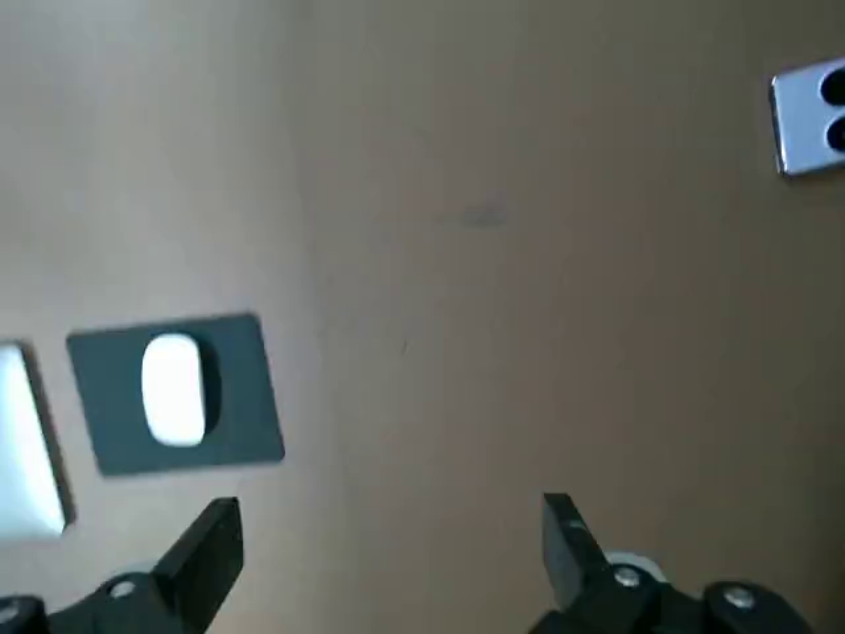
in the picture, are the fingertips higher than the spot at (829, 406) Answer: no
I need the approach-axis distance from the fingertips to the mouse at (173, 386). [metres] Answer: 0.350 m
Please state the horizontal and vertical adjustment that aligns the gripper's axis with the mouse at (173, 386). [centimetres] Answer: 24.4 cm to the left / 5.4 cm down
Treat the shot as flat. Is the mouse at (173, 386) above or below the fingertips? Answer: above
